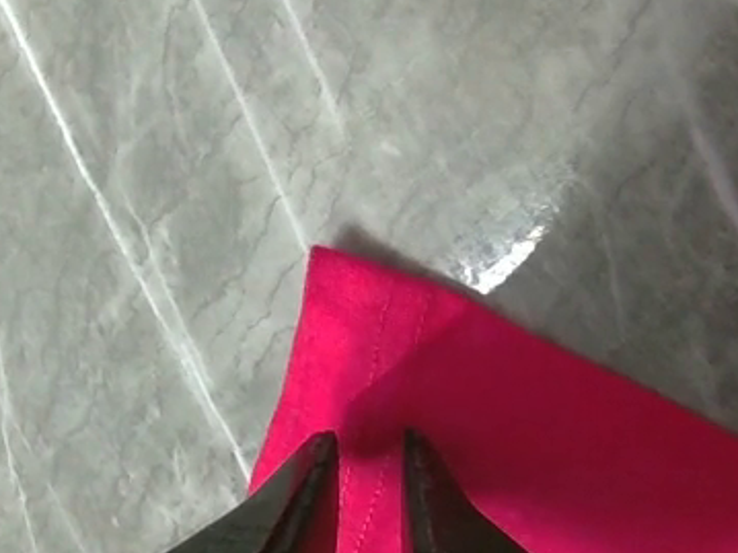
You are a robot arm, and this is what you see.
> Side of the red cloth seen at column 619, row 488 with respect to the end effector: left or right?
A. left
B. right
B
